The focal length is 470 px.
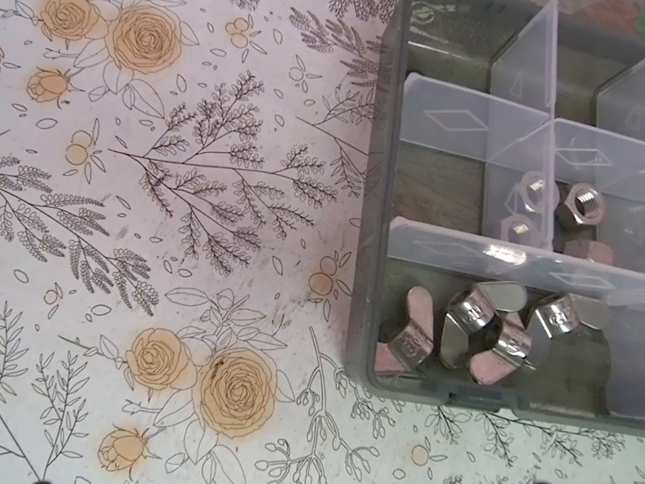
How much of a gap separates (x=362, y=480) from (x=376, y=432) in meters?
0.02

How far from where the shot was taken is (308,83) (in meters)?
0.27

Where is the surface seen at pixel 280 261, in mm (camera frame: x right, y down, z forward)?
(-22, 10, 245)

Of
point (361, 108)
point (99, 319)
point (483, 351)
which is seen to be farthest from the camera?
point (361, 108)

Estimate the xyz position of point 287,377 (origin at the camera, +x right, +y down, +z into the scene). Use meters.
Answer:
(-0.018, 0.062, 0.233)

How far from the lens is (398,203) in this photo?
0.859 feet

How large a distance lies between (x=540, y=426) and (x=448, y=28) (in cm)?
21.0

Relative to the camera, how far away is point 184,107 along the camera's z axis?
25.0 cm

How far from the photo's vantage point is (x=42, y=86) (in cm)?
23.5

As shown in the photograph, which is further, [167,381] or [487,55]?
[487,55]

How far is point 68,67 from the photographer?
0.788ft

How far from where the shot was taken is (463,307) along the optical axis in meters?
0.24

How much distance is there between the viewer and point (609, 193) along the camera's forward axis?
0.28 meters

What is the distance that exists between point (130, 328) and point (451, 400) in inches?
5.81

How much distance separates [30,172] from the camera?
0.739 ft

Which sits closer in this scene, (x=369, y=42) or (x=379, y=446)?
(x=379, y=446)

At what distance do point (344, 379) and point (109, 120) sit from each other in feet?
0.56

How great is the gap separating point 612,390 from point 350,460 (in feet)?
0.47

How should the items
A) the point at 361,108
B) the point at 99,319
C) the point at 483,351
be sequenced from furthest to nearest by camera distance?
the point at 361,108
the point at 483,351
the point at 99,319

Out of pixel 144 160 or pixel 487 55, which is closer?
pixel 144 160

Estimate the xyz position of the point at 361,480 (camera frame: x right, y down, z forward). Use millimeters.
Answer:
(18, 107, 232)

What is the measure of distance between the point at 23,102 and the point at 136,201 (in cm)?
7.4

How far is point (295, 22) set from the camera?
0.28 metres
